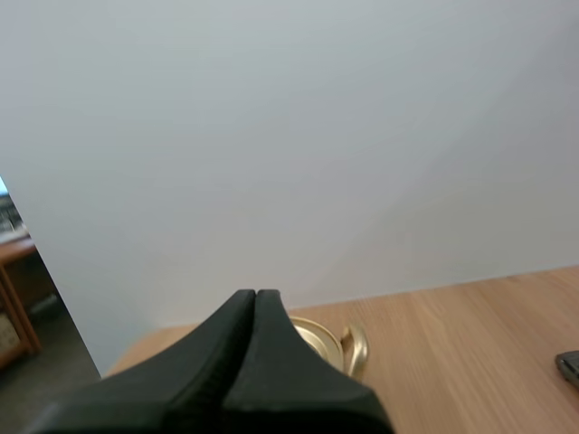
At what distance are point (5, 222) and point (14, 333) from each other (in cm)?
60.2

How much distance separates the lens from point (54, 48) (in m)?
0.439

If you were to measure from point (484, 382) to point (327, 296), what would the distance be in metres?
0.234

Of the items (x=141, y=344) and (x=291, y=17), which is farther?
(x=141, y=344)

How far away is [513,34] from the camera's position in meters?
0.394

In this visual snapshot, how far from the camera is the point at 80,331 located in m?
0.576

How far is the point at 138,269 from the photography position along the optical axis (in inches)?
20.79

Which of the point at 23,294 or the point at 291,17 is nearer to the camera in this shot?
the point at 291,17

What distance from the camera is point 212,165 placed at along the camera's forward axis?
1.532ft

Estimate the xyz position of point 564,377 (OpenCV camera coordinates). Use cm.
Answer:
(22.8, 13.7, 29.5)

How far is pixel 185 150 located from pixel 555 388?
464 millimetres

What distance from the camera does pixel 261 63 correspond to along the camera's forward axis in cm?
42.4

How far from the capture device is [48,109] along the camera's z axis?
1.522 ft

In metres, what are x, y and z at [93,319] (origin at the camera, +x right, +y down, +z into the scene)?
(-0.328, 0.168, 0.566)

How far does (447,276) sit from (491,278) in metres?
0.059

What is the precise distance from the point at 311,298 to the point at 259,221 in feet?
0.453

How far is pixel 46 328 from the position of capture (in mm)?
2308

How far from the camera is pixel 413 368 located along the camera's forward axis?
0.349m

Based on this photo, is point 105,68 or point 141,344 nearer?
point 105,68

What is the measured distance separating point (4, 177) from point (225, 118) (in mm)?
343

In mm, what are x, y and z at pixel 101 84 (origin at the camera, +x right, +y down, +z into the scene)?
(-250, -170, 448)

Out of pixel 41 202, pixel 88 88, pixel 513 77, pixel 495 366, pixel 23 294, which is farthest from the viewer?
pixel 23 294

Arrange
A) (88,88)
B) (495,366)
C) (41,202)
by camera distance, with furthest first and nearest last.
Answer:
(41,202), (88,88), (495,366)
